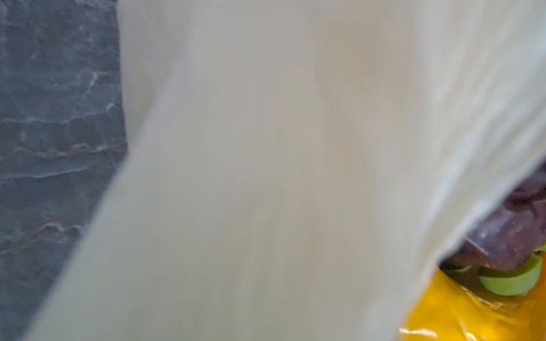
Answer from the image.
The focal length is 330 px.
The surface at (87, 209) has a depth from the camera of 4 inches.
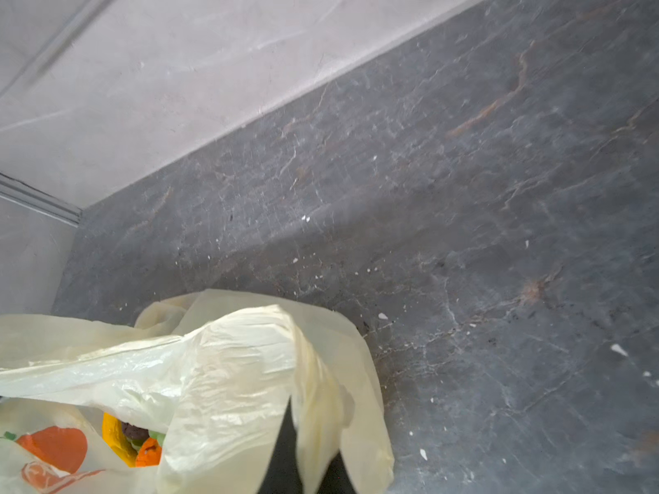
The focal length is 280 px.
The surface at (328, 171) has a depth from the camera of 14 inches.
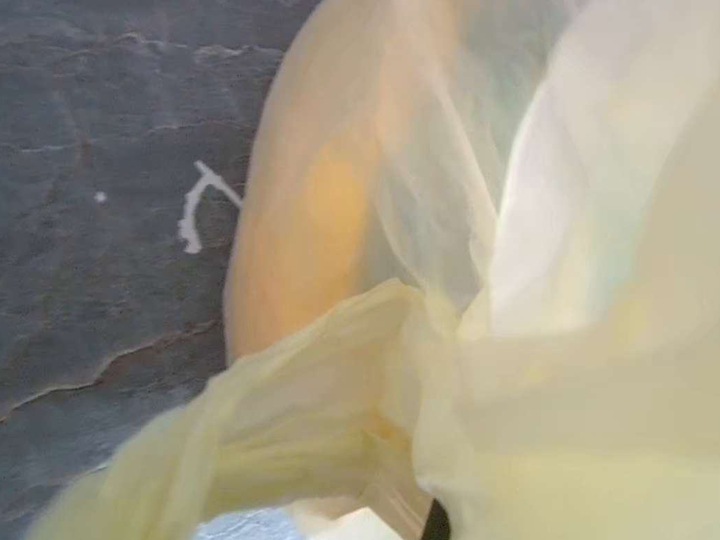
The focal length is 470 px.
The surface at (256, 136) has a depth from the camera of 6 inches.
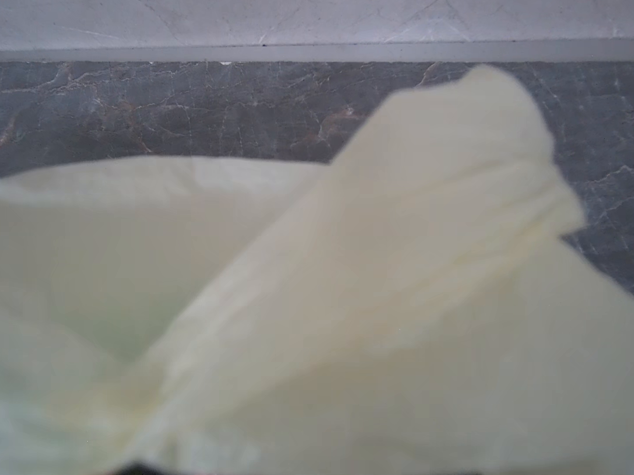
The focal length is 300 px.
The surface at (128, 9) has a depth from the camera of 9 inches.
